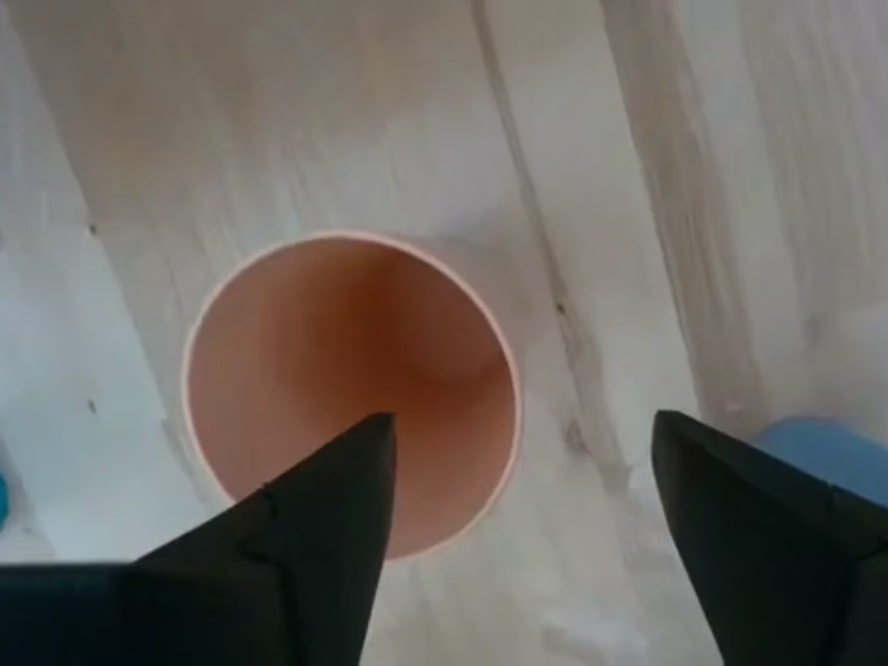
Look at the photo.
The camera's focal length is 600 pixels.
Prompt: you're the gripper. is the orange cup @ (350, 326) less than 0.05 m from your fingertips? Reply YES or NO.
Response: NO.

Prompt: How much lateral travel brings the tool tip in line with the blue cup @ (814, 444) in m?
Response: 0.115 m right.

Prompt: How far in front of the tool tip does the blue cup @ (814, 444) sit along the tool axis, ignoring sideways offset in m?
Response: 0.095 m.

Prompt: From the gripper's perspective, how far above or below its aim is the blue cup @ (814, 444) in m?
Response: 0.055 m down.

